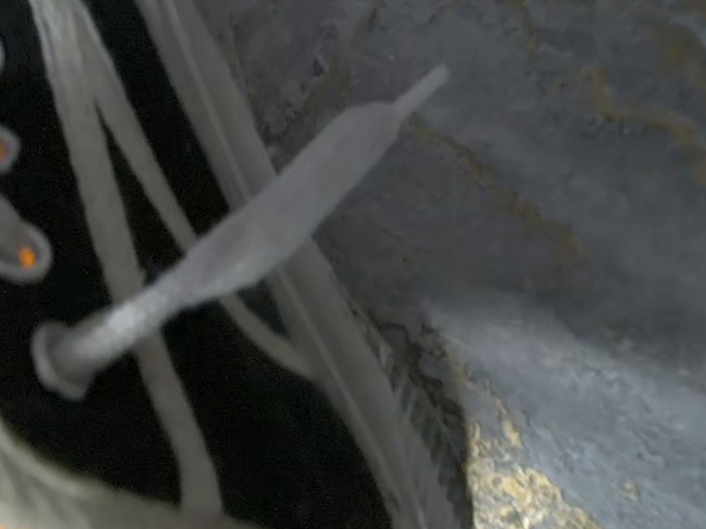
[request] Can you estimate how far point [147, 501] is from point [401, 226]?
Options: 2 in | 1 in | 4 in
[reply] 4 in
[request] Tell me the distance from the camera to point [405, 364].
Options: 14 in | 7 in | 3 in
[reply] 7 in
[request] From the camera, how far is point [704, 162]?
Options: 16 in | 3 in | 10 in | 6 in
[reply] 6 in
[request] From this vantage point, how far off is point [448, 434]?
Options: 12 in | 22 in | 40 in | 7 in
[reply] 7 in
[request] Is point [293, 33] nearer the camera than point [159, 526], or is it the reverse?
Options: point [293, 33] | point [159, 526]
[reply] point [159, 526]
